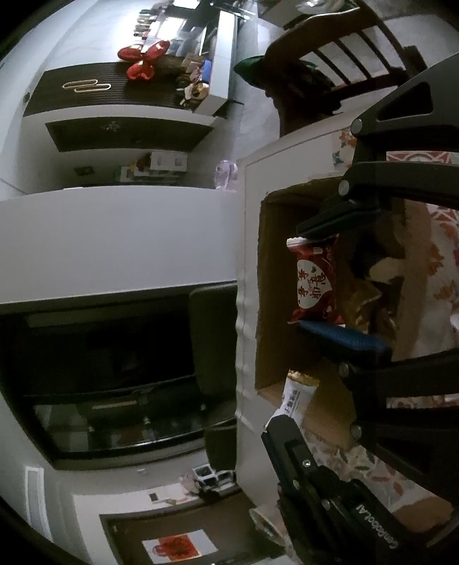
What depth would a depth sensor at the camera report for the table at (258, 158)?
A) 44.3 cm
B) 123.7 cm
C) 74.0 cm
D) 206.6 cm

A)

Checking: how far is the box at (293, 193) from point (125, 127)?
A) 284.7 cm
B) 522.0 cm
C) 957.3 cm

A)

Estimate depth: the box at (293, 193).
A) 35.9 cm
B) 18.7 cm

B)

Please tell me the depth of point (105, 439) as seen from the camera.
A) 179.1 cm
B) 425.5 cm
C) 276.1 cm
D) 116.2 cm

D)

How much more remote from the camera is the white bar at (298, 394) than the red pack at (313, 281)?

2.0 cm.

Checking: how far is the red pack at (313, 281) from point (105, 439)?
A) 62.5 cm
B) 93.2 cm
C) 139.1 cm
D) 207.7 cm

D)

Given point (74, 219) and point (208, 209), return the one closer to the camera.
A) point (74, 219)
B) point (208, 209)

A)

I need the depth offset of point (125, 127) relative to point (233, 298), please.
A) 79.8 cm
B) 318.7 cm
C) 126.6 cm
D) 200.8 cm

C)

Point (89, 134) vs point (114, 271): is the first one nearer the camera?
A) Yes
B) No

B)

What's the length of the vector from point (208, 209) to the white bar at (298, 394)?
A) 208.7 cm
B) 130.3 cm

B)

